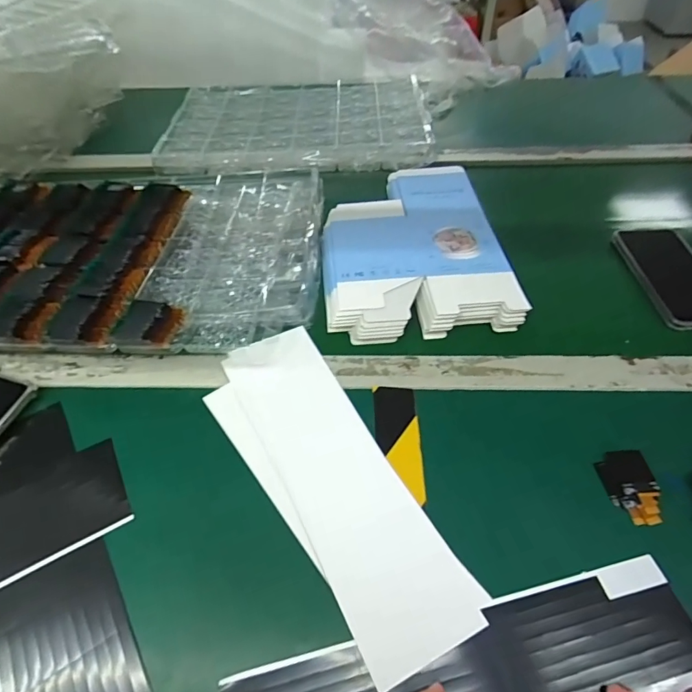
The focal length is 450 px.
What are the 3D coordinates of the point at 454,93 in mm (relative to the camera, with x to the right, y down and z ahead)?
(208, -484, 865)

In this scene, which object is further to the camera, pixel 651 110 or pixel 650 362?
pixel 651 110

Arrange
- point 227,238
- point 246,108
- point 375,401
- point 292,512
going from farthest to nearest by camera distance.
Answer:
point 246,108, point 227,238, point 375,401, point 292,512

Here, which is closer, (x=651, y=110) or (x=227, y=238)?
(x=227, y=238)

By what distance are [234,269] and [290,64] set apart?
0.64 m

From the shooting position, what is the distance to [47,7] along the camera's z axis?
0.72m

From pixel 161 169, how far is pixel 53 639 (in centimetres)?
62.8

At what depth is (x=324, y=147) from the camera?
708 mm

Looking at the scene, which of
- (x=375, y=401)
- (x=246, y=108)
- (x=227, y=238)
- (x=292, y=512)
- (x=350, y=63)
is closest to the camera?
(x=292, y=512)

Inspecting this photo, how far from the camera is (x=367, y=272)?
523 mm

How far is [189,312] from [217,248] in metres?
0.12

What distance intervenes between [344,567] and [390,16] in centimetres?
93.7

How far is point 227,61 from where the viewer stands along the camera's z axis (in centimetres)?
93.9

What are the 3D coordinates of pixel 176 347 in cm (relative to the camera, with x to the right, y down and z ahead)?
(-16.9, 0.2, 44.7)

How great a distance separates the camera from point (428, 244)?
562 millimetres

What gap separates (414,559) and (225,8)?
101.4cm

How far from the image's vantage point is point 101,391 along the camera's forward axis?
0.44m

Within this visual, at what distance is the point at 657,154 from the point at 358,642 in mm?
780

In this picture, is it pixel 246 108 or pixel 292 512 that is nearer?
pixel 292 512

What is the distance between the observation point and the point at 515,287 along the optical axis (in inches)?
19.98

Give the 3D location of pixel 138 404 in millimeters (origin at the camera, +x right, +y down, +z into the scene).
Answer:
(-203, 57, 438)

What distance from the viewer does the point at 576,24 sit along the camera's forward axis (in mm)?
1884

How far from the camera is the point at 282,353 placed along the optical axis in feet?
1.51
